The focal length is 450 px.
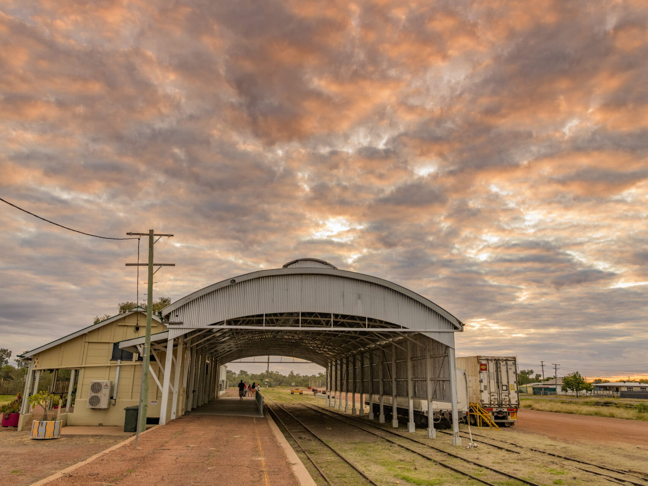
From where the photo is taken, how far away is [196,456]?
11.7 metres

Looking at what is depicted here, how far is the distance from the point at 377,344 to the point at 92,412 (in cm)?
1514

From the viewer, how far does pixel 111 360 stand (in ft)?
68.5

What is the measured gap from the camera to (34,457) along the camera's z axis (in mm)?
12184

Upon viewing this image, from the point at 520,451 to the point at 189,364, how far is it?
16.9 m

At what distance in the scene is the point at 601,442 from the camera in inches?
752

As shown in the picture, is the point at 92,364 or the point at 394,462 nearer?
the point at 394,462

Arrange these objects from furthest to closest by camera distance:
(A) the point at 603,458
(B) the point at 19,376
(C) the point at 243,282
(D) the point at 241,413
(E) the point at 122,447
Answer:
(B) the point at 19,376 > (D) the point at 241,413 > (C) the point at 243,282 > (A) the point at 603,458 > (E) the point at 122,447

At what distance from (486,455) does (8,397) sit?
165 ft

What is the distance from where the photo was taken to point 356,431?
22.5m

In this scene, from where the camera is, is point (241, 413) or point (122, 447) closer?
point (122, 447)

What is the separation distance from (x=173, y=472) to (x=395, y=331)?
475 inches

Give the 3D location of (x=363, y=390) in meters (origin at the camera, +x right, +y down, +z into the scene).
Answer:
(2.89, 10.94, 33.18)

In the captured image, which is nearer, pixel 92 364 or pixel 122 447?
pixel 122 447

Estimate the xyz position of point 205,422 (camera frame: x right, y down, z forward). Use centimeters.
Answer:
(-525, 795, 1975)

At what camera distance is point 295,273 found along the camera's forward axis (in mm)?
18993

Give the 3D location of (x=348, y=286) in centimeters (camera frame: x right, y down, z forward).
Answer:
(104, 191, 1920)

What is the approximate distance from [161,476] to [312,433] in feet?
41.5

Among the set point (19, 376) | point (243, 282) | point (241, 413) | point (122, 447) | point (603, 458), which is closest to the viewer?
point (122, 447)

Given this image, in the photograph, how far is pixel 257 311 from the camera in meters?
18.6

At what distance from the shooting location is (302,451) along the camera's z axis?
1581cm

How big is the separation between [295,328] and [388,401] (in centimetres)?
1085

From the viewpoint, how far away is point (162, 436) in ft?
49.5
